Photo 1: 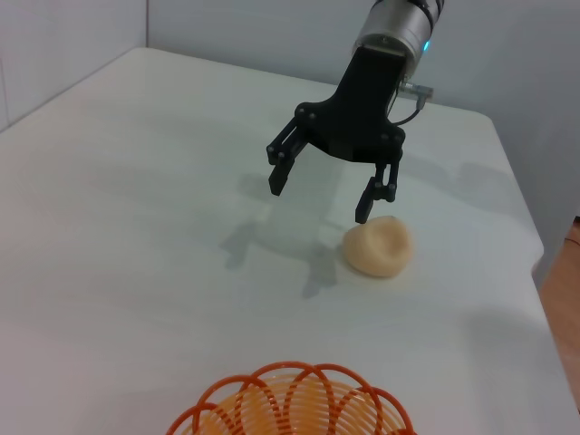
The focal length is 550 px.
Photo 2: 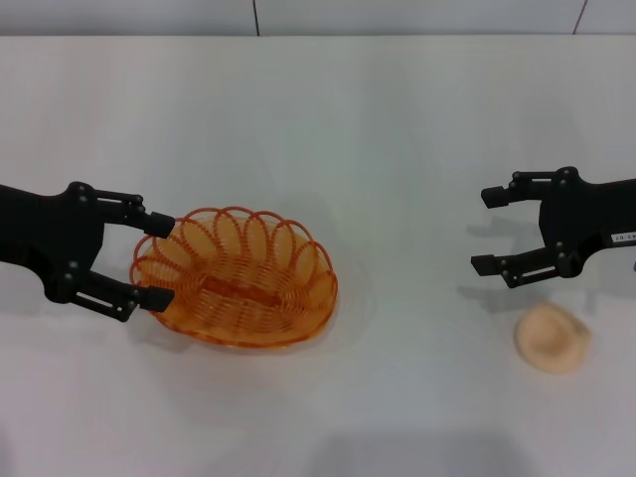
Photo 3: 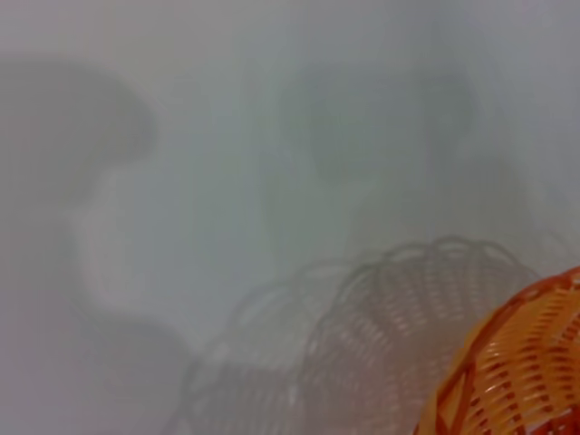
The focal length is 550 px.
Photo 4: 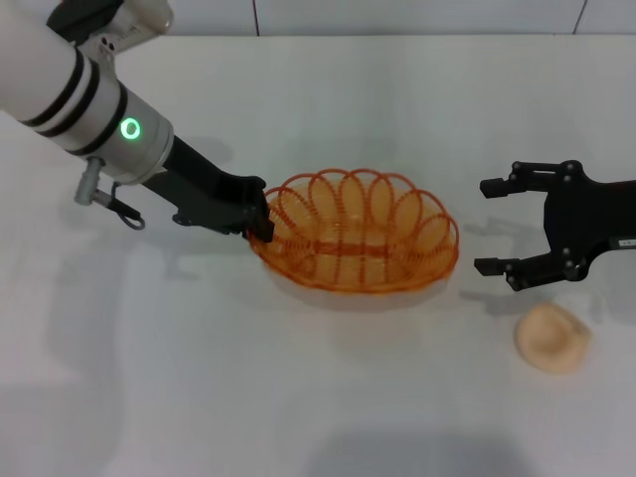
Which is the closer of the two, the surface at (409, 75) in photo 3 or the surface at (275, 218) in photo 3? The surface at (275, 218) in photo 3
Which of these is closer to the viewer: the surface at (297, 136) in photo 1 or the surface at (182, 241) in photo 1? The surface at (297, 136) in photo 1
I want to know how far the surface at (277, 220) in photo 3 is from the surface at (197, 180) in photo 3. 4.3 cm
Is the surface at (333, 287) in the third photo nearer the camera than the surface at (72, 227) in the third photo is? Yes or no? No
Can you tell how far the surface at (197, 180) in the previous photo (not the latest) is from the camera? 24.0 cm
